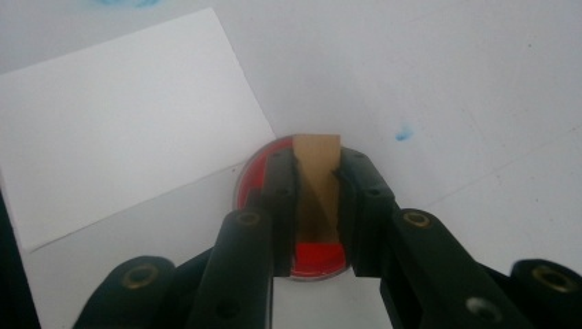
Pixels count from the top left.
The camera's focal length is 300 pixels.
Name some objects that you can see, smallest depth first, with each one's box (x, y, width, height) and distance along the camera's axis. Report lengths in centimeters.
1. red round dish: [235, 137, 111, 143], 15.4 cm
2. white paper sheet: [0, 10, 273, 239], 17.0 cm

